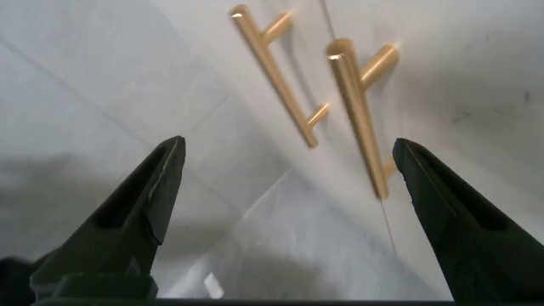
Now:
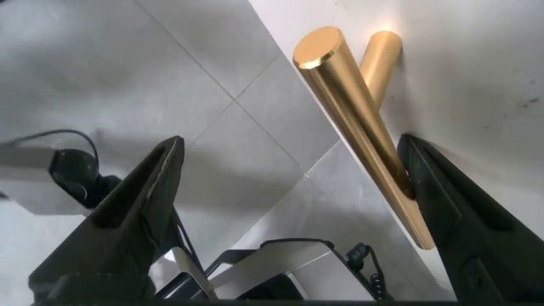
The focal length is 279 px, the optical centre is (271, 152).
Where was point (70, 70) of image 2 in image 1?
out of view
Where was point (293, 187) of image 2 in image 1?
[231, 229]
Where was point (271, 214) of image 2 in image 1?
[208, 257]
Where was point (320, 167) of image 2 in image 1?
[257, 208]
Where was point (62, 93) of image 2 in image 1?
out of view
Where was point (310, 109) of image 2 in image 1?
[245, 158]
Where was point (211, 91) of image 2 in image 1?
[138, 149]
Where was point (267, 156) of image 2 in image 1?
[202, 204]
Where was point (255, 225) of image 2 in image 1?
[190, 270]
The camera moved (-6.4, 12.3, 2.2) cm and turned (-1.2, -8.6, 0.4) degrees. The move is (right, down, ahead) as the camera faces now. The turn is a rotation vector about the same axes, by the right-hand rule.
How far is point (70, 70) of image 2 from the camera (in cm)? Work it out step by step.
Match in image 1: out of view, so can't triangulate
Depth by eye ≈ 52.0 cm
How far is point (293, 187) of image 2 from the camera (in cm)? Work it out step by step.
Match in image 1: (231, 229)
Lens distortion: small
Without the rotation = (231, 229) rotated by (1.2, 8.6, -0.4) degrees = (274, 222)
Parallax in y = 222 - 187 = 35 px
Pixels from centre = 222 - 152 = 70 px
Depth = (focal length × move down - pixels from centre × move ahead) / parallax = (279 × 12.3 - 70 × 2.2) / 35 = (3431.7 - 154) / 35 = 3277.7 / 35 = 93.6 cm
